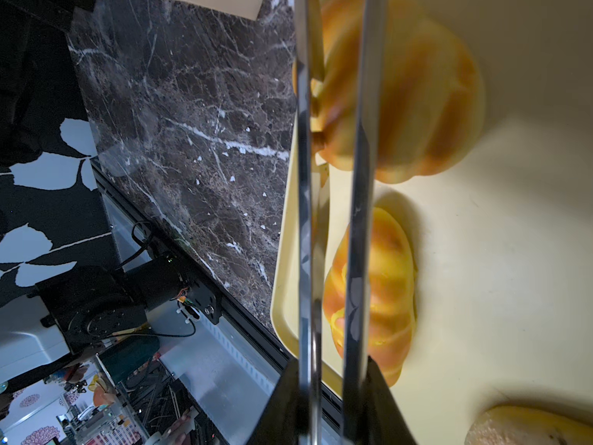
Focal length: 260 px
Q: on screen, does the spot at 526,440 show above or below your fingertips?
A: below
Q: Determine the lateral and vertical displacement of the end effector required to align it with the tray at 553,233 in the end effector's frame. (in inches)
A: 3.9 inches right and 1.2 inches up
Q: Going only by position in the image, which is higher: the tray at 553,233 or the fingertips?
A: the tray at 553,233
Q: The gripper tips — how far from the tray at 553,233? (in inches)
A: 4.4 inches
